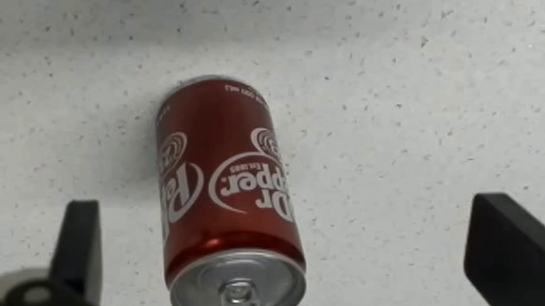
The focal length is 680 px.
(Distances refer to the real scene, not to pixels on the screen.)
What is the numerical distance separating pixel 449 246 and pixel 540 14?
0.559ft

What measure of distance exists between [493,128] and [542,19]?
6.8 centimetres

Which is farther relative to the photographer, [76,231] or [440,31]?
[440,31]

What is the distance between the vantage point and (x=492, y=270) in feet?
0.528

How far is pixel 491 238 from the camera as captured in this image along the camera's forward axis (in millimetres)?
161

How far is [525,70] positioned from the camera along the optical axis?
1.172 ft

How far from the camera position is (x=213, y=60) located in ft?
1.047

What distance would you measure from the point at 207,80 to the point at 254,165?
56mm

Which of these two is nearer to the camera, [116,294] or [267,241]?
[267,241]

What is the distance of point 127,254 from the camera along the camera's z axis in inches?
16.20

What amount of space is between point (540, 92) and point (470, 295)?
0.595 ft

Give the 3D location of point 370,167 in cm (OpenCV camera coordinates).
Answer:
(5.2, 0.8, 39.0)

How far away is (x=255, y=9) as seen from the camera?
30.4 centimetres

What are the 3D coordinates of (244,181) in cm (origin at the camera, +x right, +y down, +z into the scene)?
(-1.2, 1.1, 27.8)

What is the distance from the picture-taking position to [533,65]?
1.165ft

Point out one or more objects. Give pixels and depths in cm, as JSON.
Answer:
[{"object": "speckled white countertop", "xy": [486, 52], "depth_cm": 34.5}]

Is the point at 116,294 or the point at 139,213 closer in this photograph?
the point at 139,213

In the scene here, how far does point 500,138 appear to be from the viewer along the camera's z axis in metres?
0.390
